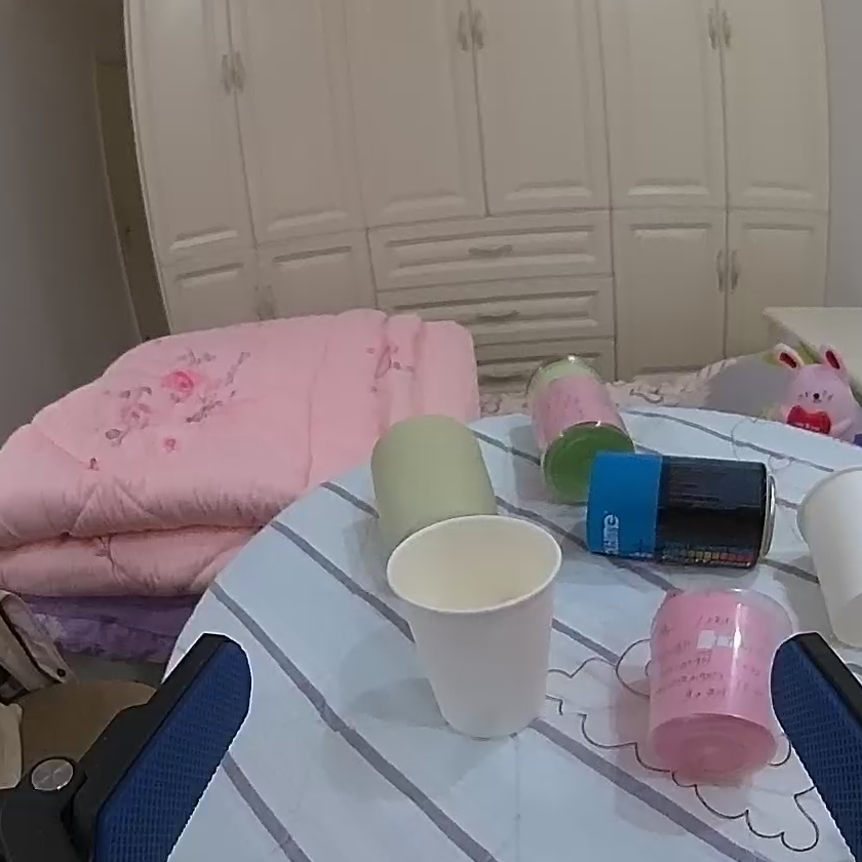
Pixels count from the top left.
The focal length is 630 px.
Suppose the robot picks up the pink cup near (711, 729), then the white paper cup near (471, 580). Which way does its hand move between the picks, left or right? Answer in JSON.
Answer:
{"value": "left"}
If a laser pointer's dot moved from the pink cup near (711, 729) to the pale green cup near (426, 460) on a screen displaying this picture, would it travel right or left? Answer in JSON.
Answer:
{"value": "left"}
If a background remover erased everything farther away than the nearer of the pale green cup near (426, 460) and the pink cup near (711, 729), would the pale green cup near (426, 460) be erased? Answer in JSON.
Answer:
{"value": "yes"}
